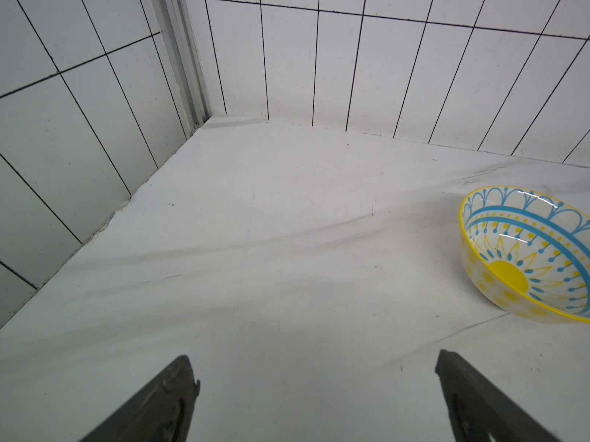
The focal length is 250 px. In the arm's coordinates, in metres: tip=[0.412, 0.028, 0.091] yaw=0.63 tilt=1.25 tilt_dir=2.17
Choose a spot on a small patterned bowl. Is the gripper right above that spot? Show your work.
Small patterned bowl: at (545, 262)
Going straight down, the gripper lands at: (298, 407)
Offset right in the image ≈ 0.212 m
Offset up in the image ≈ 0.095 m
Image right, in the arm's axes = (cos(yaw), sin(yaw)) = (cos(0.63), sin(0.63)) = (0.808, 0.589)
Image up, in the arm's axes = (-sin(yaw), cos(yaw)) = (-0.589, 0.808)
Move = offset right × image right + offset up × image up = 0.212 × (0.808, 0.589) + 0.095 × (-0.589, 0.808) = (0.115, 0.202) m
New position = tip + move = (0.412, 0.028) + (0.115, 0.202) = (0.527, 0.230) m
Length of the move = √(0.115² + 0.202²) = 0.232 m
Lined up (within 0.02 m)? 0.232 ≥ 0.02, so no
